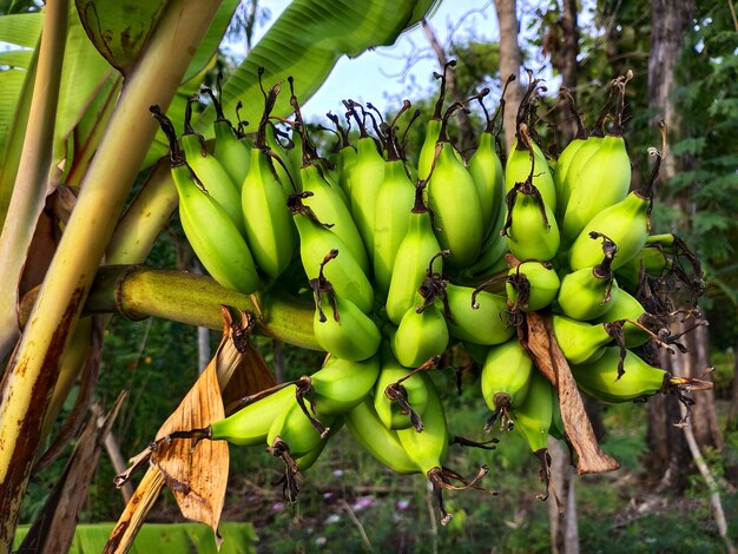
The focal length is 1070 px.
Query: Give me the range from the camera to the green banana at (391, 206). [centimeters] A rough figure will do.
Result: Estimated at 84 cm.
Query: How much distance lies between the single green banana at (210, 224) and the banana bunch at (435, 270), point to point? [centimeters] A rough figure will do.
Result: Approximately 18 cm.
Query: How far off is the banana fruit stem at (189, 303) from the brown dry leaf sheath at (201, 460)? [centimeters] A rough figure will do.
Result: About 13 cm.
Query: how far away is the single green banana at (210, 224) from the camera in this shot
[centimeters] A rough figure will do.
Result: Estimated at 83 cm.
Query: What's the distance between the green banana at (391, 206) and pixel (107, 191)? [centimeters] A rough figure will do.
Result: Best guess: 25 cm.
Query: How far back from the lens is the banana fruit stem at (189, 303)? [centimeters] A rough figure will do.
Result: 87 cm or so.
